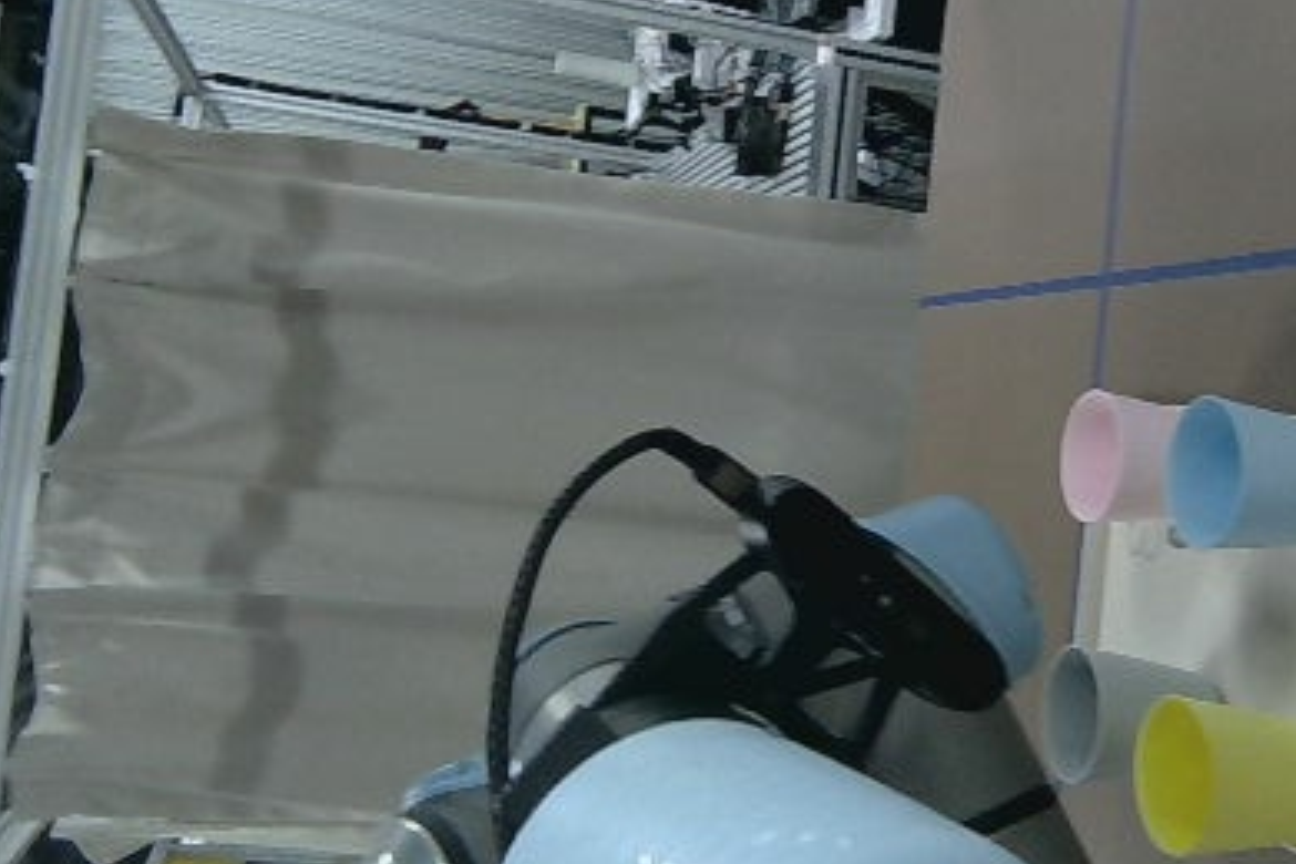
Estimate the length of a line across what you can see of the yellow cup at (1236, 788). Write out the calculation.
Actual size ~ 6.4 cm
Opposite edges: (1236, 709), (1236, 849)
Size in pixels = 849 - 709 = 140 px
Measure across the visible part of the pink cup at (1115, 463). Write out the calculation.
Actual size ~ 6.9 cm
Opposite edges: (1109, 520), (1124, 398)
Size in pixels = sqrt((1124 - 1109)**2 + (520 - 398)**2) = 123 px
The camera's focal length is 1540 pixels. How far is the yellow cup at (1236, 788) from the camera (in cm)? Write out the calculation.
Distance from the camera = focal length * actual size / size in pixels = 1540 * 6.4 / 140 = 70.4 cm
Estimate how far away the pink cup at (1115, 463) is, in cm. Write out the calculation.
Distance from the camera = focal length * actual size / size in pixels = 1540 * 6.9 / 123 = 86.4 cm
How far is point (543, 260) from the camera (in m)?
1.947
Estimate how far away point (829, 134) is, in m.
2.087
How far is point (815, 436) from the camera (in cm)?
204.2
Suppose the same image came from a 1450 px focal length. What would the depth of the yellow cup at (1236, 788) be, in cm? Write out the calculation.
Distance from the camera = focal length * actual size / size in pixels = 1450 * 6.4 / 140 = 66.3 cm
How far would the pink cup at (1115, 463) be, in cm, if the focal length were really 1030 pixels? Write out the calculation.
Distance from the camera = focal length * actual size / size in pixels = 1030 * 6.9 / 123 = 57.8 cm
